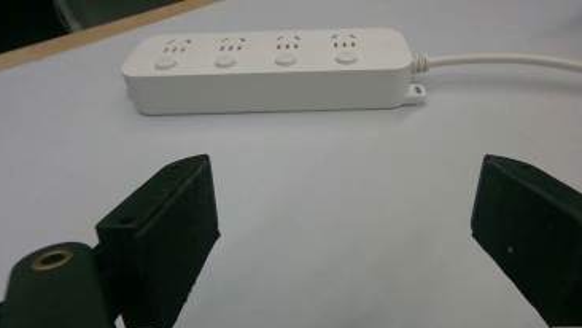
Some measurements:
sensor-to-strip distance (cm): 23.4
the strip size along longest axis (cm): 19.6
